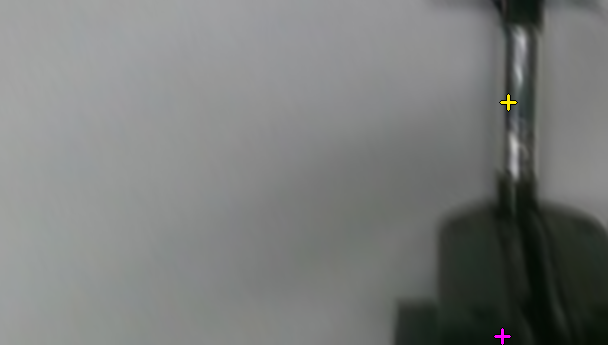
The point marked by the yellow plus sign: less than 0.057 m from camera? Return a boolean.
False

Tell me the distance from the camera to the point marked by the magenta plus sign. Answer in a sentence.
Along the camera's viewing axis, the point marked by the magenta plus sign is 0.068 m out.

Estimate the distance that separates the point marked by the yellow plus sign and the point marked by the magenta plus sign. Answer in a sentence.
From the point marked by the yellow plus sign to the point marked by the magenta plus sign it is 0.042 m.

